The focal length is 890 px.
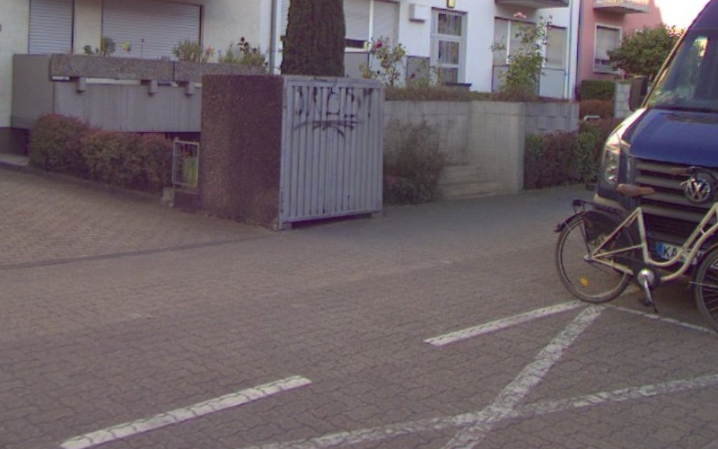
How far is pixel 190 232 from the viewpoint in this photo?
876 centimetres

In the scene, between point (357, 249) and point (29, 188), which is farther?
point (29, 188)

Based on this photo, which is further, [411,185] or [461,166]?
[461,166]

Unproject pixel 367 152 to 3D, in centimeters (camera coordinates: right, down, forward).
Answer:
(8, -79, 1024)

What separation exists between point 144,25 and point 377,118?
7.75 meters

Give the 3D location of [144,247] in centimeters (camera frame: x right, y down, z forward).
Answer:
(-190, 21, 778)

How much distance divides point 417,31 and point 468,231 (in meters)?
13.9

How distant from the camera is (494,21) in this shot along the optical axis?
991 inches

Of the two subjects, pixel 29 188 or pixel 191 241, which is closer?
pixel 191 241

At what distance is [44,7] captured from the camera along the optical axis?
48.0 ft

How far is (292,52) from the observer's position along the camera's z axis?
1356 centimetres

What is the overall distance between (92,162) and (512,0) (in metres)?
17.1

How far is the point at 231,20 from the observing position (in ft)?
58.7

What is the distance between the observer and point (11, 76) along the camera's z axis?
46.7ft

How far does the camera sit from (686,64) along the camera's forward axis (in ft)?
27.2

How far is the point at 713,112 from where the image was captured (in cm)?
736

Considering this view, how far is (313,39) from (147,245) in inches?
251

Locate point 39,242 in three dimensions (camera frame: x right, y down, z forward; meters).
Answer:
(-2.86, 0.17, 7.75)

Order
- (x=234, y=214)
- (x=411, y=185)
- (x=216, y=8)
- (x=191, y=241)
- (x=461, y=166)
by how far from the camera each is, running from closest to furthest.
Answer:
(x=191, y=241) → (x=234, y=214) → (x=411, y=185) → (x=461, y=166) → (x=216, y=8)

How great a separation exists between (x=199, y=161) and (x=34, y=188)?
253 centimetres

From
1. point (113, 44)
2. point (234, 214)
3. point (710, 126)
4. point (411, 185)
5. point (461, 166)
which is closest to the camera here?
point (710, 126)

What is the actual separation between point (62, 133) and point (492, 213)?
582 centimetres

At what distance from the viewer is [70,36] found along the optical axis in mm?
15084
